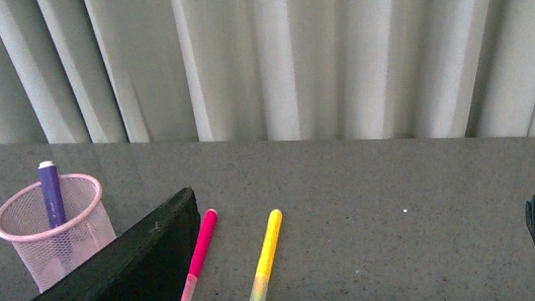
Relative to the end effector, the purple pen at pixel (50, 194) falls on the left.
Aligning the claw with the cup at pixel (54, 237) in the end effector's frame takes 25 centimeters left and 20 centimeters down.
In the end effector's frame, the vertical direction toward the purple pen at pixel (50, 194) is down.
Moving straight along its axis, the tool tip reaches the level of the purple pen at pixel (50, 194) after 22 centimeters.
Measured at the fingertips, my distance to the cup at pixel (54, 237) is 36 centimeters.
